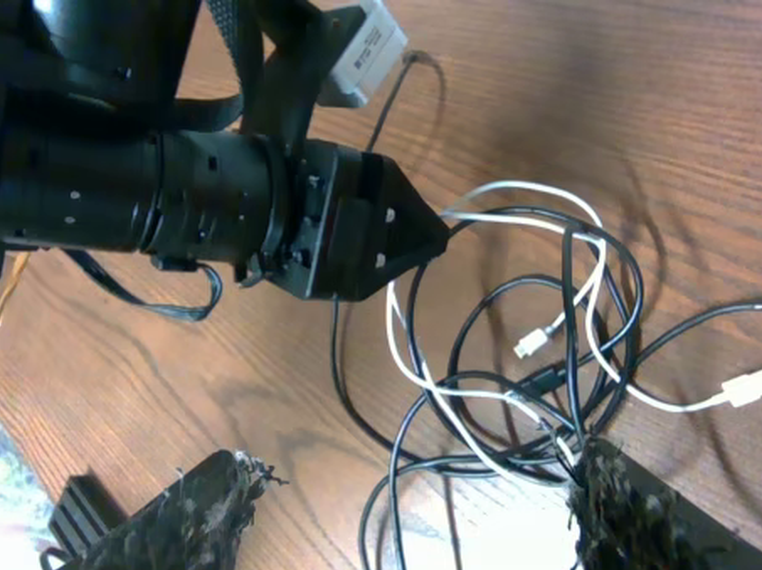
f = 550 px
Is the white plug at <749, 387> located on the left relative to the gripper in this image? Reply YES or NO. NO
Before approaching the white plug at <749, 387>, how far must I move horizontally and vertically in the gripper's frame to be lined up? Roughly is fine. 19 centimetres to the right; 9 centimetres down
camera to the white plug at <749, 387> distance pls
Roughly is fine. about 29 centimetres
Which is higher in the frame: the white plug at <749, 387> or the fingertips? the white plug at <749, 387>
